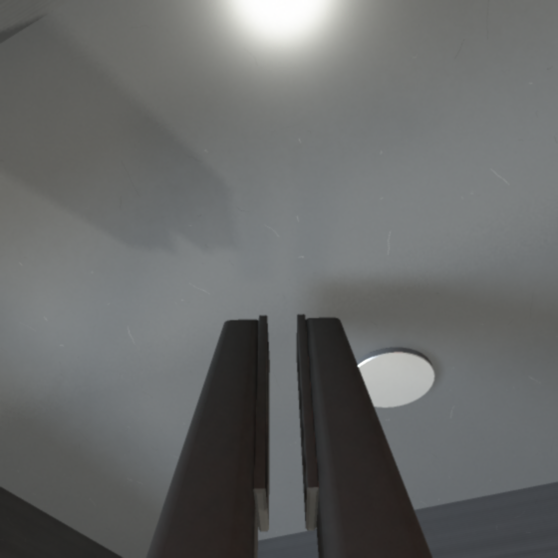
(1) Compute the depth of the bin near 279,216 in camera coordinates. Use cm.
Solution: 8 centimeters.
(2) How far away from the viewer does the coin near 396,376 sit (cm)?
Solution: 11 centimeters.
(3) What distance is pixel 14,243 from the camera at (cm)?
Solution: 9 centimeters.
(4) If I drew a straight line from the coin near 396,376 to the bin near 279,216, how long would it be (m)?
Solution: 0.05 meters.
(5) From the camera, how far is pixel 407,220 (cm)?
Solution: 8 centimeters.
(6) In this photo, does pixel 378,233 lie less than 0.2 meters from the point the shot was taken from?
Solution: Yes.
